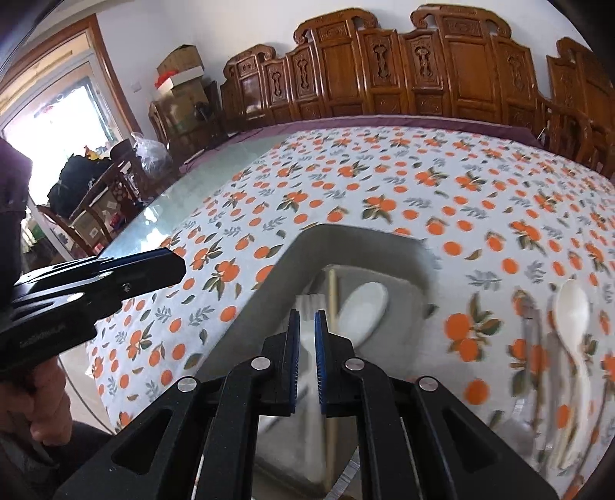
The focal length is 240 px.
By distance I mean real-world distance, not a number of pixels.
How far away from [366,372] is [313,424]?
109mm

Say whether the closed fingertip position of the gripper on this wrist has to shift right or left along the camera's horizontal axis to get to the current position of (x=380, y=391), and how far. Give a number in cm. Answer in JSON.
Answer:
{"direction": "right", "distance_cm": 2.2}

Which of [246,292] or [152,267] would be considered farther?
[246,292]

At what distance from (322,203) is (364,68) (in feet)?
3.68

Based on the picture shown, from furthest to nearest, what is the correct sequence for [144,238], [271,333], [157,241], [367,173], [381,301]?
[144,238]
[157,241]
[367,173]
[271,333]
[381,301]

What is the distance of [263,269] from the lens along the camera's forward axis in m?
0.28

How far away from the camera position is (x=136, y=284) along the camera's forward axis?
10.1 centimetres

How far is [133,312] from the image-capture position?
29.7cm

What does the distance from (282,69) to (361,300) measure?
62.59 inches

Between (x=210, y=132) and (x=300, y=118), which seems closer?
(x=300, y=118)

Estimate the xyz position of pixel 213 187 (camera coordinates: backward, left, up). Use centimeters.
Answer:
(-53.9, 23.1, 17.8)

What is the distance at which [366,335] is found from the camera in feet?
0.58

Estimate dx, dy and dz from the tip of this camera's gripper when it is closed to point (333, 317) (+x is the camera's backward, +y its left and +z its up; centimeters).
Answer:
(-6.5, -2.1, -1.2)

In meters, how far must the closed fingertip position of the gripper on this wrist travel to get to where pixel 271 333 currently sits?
0.09

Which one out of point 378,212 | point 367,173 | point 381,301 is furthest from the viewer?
point 367,173

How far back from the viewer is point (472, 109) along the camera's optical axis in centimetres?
73.2

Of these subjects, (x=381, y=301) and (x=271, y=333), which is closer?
(x=381, y=301)

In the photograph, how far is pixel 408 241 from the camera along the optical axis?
0.575 ft

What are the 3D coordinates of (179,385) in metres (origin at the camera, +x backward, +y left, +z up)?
(-0.063, 0.042, -0.042)

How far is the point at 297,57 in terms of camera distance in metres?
1.05

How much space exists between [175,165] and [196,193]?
1242mm

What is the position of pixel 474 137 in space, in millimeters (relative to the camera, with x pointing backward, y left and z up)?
(-396, -396, 288)

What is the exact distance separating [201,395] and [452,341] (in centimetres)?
18.1

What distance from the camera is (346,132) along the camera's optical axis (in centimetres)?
56.3

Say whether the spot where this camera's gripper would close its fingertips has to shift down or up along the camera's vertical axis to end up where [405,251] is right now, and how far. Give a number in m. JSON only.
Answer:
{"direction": "up", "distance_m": 0.043}

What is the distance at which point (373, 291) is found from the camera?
191mm

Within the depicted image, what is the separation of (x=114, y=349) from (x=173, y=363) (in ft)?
0.49
